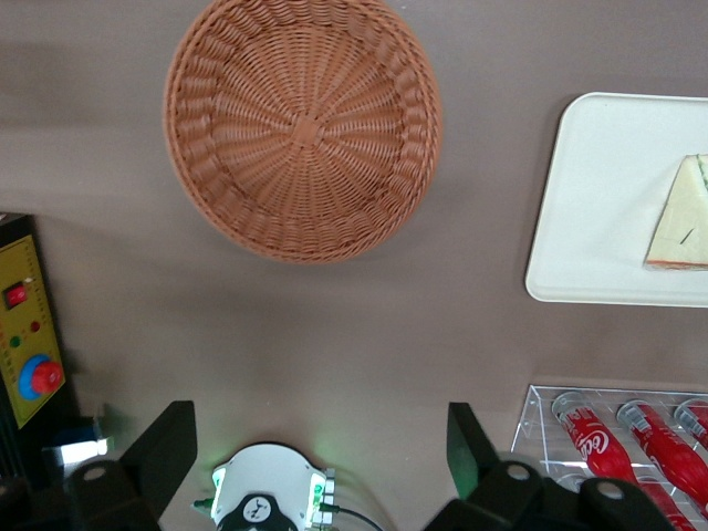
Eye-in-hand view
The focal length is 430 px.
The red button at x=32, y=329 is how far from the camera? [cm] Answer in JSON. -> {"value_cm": 54.6}
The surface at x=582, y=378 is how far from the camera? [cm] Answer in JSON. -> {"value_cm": 65.0}
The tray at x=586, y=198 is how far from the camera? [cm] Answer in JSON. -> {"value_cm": 53.5}
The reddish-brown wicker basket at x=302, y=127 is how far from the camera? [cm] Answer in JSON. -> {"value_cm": 49.0}
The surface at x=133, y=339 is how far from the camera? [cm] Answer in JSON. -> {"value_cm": 61.9}
